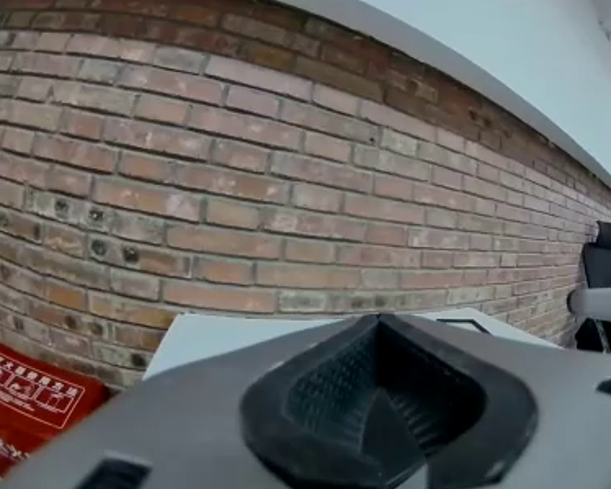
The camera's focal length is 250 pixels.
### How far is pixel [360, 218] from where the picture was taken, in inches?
That's 22.0 inches.

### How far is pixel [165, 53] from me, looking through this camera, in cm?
It's about 40.9 centimetres away.

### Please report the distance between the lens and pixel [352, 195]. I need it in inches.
21.4 inches or so.

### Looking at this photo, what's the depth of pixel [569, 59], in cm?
About 46.1 centimetres from the camera.

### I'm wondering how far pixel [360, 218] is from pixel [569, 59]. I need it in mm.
Looks like 1201 millimetres.

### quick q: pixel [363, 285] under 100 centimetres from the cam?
Yep.

